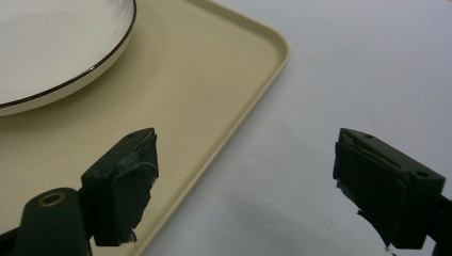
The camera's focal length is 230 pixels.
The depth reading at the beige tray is 20 cm.
